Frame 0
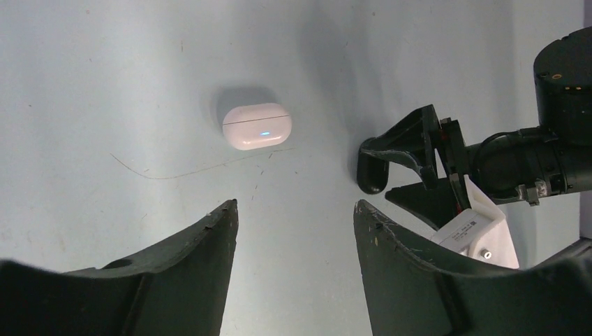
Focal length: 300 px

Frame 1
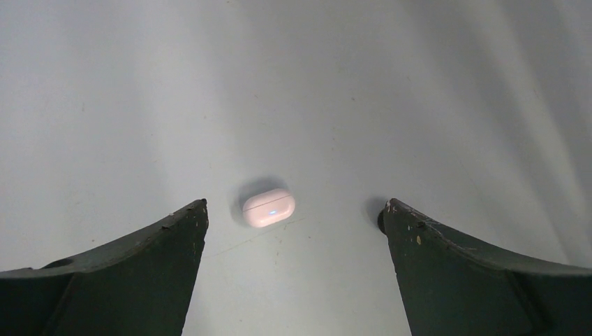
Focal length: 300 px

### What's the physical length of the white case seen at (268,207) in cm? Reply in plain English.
Maybe 6.9 centimeters.

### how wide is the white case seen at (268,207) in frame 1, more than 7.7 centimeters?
No.

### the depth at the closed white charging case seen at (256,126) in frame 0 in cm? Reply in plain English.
About 27.2 centimeters from the camera.

